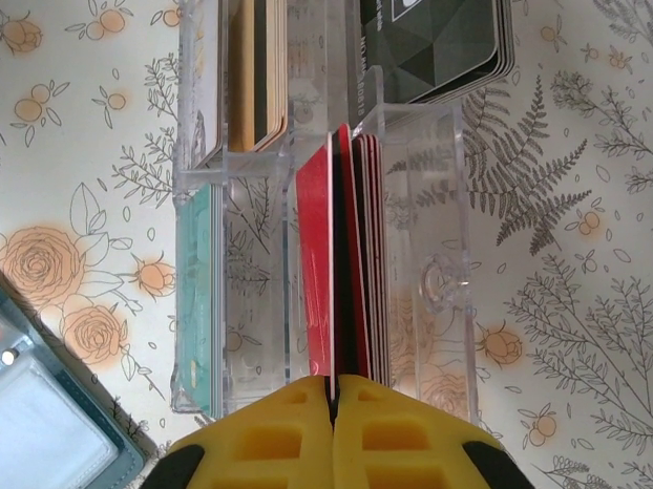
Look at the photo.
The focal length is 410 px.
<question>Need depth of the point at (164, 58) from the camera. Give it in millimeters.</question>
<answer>Close to 207mm.</answer>
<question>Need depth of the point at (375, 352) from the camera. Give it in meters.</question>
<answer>Roughly 0.105m.</answer>
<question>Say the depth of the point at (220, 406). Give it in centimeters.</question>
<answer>Maybe 14.3cm.</answer>
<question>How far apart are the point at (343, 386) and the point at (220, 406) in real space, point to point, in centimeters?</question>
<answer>It comes to 7.8cm.</answer>
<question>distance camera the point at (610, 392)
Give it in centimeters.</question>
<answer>The point at (610, 392) sits about 20.9cm away.</answer>
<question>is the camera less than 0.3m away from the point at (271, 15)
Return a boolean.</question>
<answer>true</answer>
